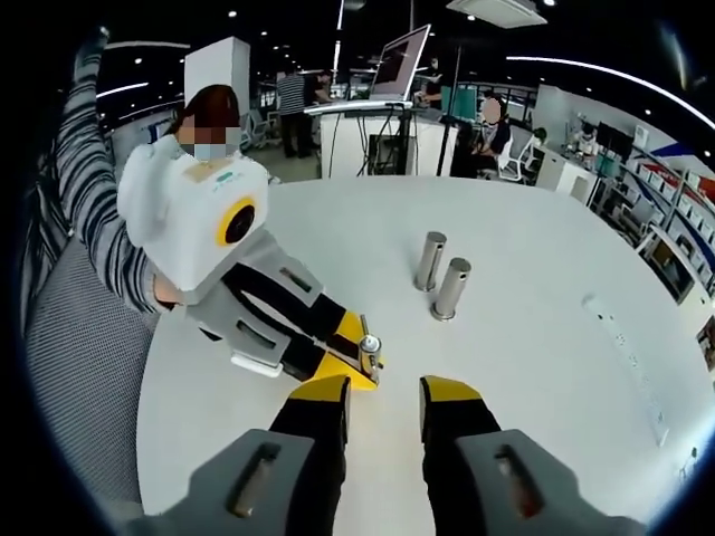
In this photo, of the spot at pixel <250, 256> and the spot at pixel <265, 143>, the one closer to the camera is the spot at pixel <250, 256>.
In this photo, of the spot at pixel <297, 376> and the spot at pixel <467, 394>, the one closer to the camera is the spot at pixel <467, 394>.
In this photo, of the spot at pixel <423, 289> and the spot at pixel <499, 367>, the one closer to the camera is the spot at pixel <499, 367>.
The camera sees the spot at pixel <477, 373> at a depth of 0.184 m.
